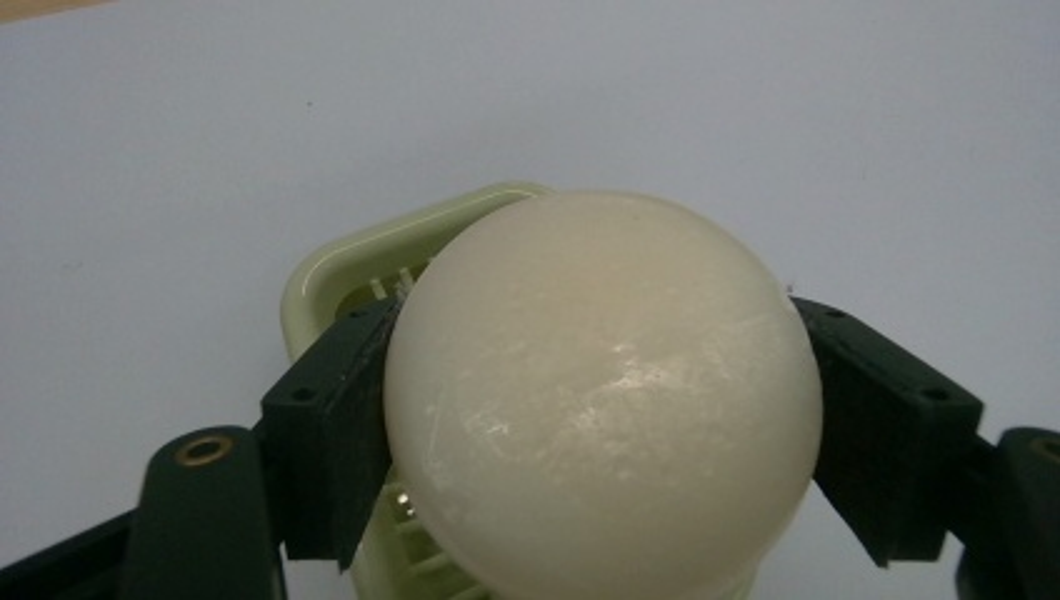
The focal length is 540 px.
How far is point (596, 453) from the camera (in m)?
0.07
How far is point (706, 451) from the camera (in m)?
0.07
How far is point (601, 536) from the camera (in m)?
0.06
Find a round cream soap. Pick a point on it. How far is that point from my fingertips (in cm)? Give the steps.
Where the fingertips would meet: pixel (576, 336), depth ≈ 11.4 cm
Round cream soap: pixel (606, 386), depth ≈ 6.9 cm
Ahead = object depth - fingertip depth = 6.9 - 11.4 = -4.5 cm
Right of the fingertips ≈ 0.0 cm
Down from the fingertips ≈ 0.3 cm
Distance = √(ahead² + right² + down²) = √((-4.5)² + 0.0² + 0.3²) = 4.5 cm
